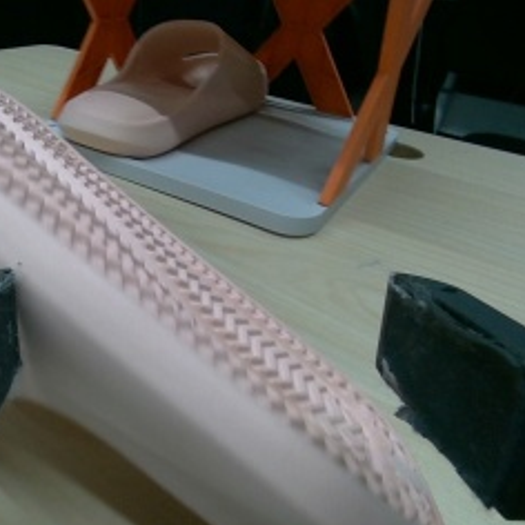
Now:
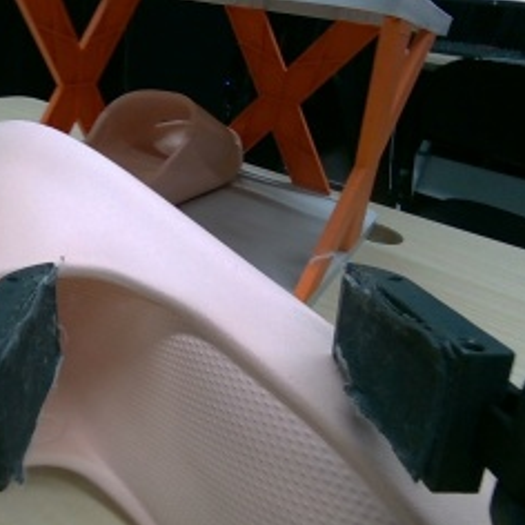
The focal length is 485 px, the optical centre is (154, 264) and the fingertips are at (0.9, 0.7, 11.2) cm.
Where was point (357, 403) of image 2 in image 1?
[383, 184]
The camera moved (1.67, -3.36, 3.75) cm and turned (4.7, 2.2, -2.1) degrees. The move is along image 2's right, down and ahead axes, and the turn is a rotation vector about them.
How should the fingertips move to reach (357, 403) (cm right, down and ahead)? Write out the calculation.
Match in image 1: (383, 184)
Lens distortion: small
Without the rotation = (383, 184) rotated by (-4.7, -2.2, 2.1) degrees = (361, 233)
Parallax in y = 233 - 403 = -170 px
Pixels from centre = 233 - 264 = -31 px
Depth = (focal length * move down - pixels from centre * move ahead) / parallax = (485 * (-3.36) - (-31) * 3.75) / (-170) = (-1629.6 - (-116.25)) / (-170) = -1513.35 / (-170) = 8.9 cm
Right of the camera = (x - centre x) * depth / focal length = (357 - 154) * 8.9 / 485 = 3.7 cm
Down from the camera = (y - centre y) * depth / focal length = (403 - 264) * 8.9 / 485 = 2.6 cm
From the fingertips = (right, down, depth) - fingertips = (3.7, 2.6, 8.9) - (0.9, 0.7, 11.2) = (2.8, 1.9, -2.3) cm
Between the fingers? maybe
